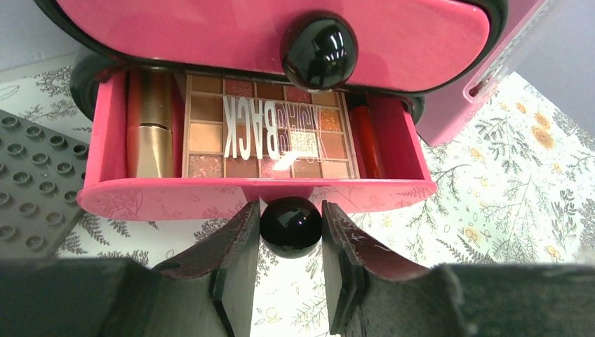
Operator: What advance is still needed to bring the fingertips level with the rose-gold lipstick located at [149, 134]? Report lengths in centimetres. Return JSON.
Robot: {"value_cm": 2.4}
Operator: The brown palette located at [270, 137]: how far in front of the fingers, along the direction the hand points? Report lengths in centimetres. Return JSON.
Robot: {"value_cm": 4.3}
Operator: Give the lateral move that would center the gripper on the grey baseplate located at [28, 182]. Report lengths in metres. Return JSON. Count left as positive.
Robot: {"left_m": 0.172}
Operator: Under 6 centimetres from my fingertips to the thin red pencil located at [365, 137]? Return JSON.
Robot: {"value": false}
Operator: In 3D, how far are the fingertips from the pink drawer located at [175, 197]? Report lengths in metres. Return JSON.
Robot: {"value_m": 0.055}
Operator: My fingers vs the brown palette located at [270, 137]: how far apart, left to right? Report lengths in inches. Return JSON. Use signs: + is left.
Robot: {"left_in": 0.5}
